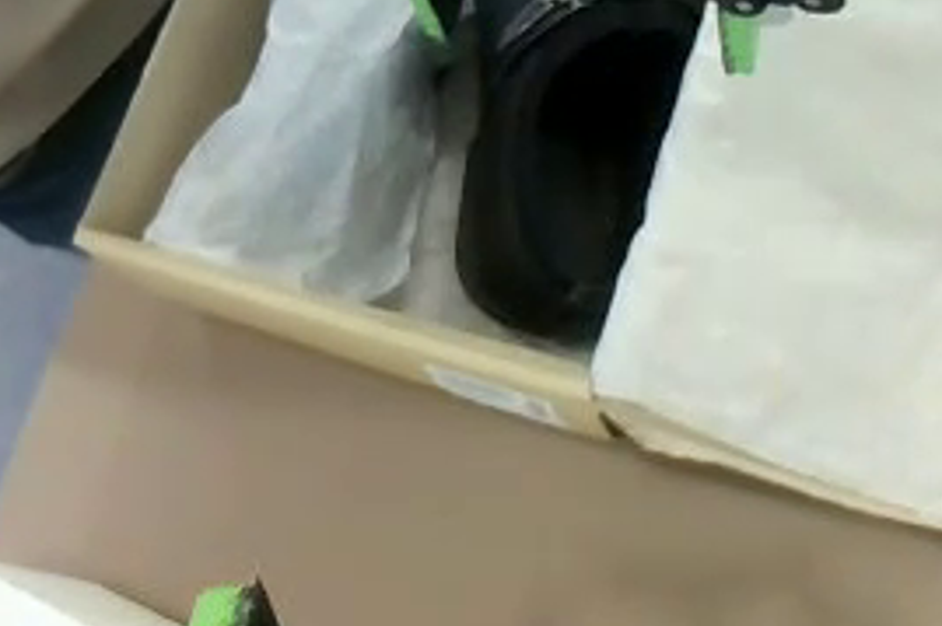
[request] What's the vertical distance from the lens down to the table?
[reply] It's 0.535 m up.
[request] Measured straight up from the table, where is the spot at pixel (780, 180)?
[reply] Its height is 0.100 m.
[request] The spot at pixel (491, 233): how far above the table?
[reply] Its height is 0.043 m.
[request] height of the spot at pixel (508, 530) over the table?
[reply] Its height is 0.000 m.
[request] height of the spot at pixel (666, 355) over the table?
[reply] It's 0.116 m up.
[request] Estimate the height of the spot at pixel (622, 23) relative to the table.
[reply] Its height is 0.093 m.
